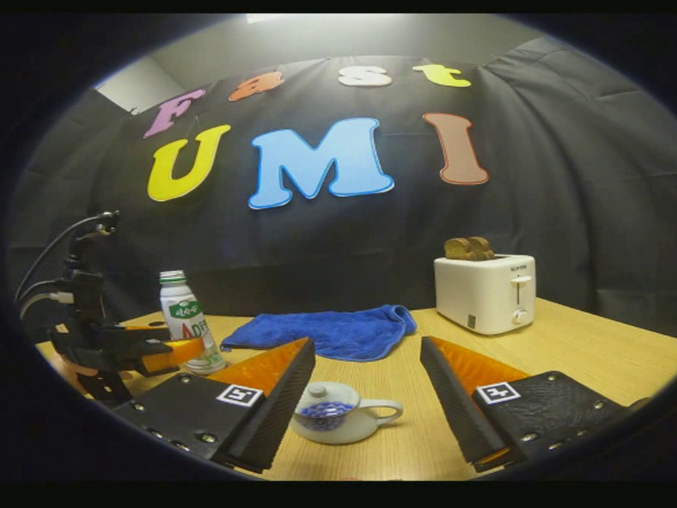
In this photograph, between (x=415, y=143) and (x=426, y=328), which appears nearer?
(x=426, y=328)

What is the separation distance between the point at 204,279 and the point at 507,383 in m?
0.73

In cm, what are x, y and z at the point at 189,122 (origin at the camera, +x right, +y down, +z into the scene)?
(-55.8, -54.2, 64.4)

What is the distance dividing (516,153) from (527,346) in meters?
0.61

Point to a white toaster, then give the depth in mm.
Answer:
(486, 294), 332 mm

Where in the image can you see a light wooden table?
(588,354)

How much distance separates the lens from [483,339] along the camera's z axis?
0.34 meters

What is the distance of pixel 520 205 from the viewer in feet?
1.72

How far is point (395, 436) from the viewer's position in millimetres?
157

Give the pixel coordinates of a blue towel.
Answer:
(329,334)

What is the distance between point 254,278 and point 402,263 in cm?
38.7

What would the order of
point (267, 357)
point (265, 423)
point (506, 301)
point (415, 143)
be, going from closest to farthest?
1. point (265, 423)
2. point (267, 357)
3. point (506, 301)
4. point (415, 143)

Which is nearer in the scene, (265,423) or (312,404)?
(265,423)

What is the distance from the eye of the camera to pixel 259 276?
24.36 inches

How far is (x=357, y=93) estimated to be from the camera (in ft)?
2.02

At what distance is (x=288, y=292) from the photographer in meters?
0.62

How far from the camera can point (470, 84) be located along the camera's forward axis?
0.58 m

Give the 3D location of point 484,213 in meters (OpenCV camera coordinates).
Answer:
(0.386, -0.123, 0.555)

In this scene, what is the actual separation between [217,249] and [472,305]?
637mm

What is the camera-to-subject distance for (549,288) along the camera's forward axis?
0.46m
